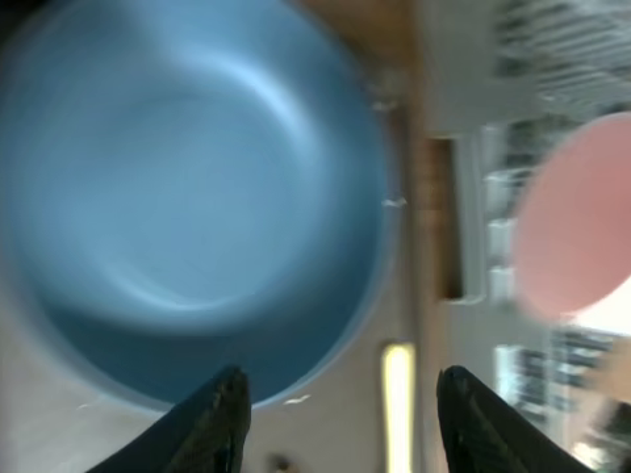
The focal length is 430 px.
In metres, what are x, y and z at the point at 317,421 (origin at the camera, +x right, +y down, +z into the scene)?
(0.002, 0.131, 0.301)

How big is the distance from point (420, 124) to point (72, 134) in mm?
276

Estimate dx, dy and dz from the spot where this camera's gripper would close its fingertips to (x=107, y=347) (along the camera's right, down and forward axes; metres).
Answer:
(-0.096, 0.015, 0.097)

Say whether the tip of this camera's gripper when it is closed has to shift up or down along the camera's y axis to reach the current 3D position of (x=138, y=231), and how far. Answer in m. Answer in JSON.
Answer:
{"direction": "up", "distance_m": 0.036}

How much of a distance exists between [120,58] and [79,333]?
0.126 metres

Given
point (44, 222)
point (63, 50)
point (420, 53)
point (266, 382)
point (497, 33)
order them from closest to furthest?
point (63, 50), point (44, 222), point (266, 382), point (497, 33), point (420, 53)

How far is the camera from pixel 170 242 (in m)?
0.232

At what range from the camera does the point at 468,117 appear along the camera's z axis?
0.353 m

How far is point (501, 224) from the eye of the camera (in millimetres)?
355

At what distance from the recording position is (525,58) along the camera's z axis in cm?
31.9

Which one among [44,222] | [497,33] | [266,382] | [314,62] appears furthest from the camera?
[497,33]

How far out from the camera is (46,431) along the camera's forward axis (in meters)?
0.197

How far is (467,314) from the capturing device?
0.382 meters

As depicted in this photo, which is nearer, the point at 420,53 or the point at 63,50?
the point at 63,50

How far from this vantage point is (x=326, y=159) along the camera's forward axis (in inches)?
10.94

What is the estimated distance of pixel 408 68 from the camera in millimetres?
366

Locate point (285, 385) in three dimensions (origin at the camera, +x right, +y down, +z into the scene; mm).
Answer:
(-15, 77, 221)

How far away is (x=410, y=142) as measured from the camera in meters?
0.365

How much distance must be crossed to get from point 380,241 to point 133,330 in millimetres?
147

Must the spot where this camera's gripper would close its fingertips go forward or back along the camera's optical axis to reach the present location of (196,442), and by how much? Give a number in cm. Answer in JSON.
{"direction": "back", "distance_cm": 3.1}

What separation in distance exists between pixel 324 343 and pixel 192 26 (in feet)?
0.589

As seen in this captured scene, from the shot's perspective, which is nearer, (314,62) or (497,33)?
(314,62)

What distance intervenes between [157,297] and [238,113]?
114mm

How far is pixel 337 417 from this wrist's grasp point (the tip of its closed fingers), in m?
0.240

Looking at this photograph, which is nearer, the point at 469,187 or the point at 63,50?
the point at 63,50

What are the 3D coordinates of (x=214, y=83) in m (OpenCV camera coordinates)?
(-0.056, -0.085, 0.242)

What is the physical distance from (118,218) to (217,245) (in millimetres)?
55
